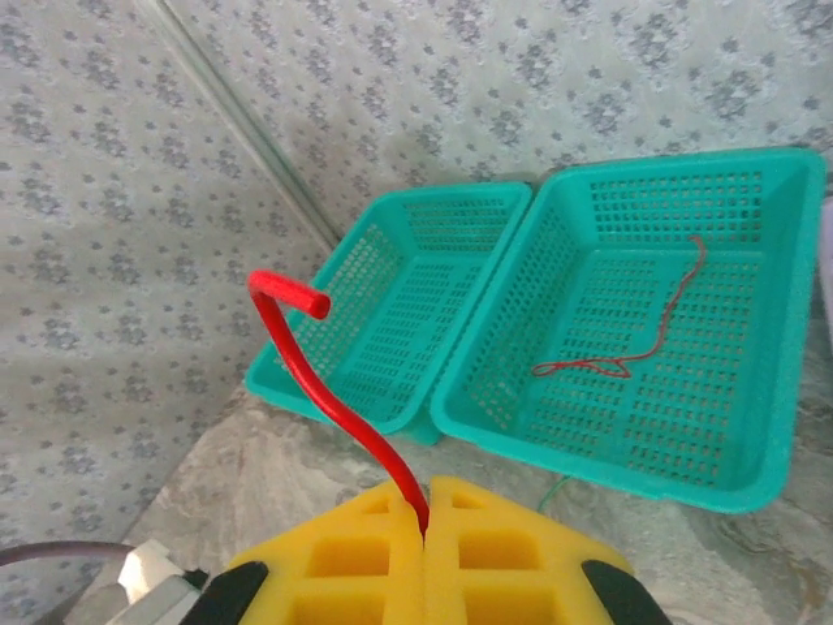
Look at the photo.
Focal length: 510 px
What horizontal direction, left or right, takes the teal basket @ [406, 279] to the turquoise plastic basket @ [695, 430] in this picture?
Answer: right
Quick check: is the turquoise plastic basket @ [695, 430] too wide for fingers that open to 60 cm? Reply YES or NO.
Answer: NO
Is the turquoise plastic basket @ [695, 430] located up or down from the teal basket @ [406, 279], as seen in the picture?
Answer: down
